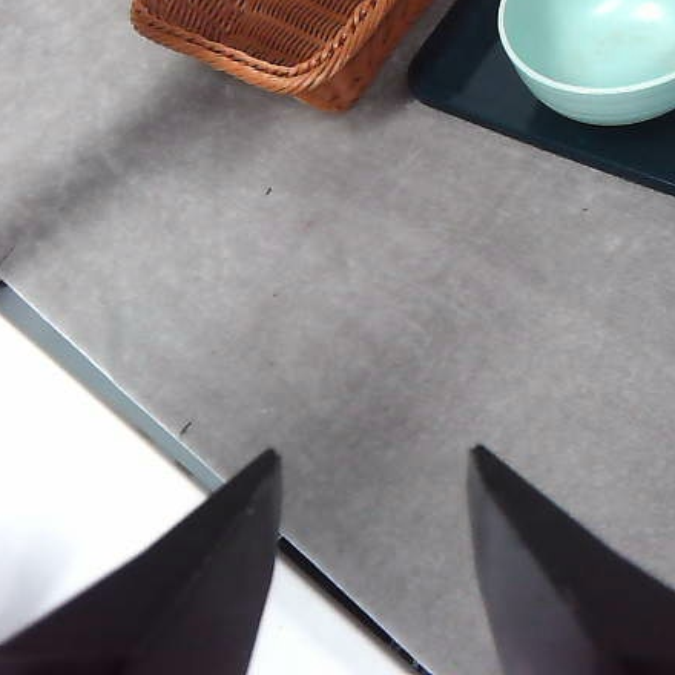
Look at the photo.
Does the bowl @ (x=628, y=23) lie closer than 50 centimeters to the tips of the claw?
Yes
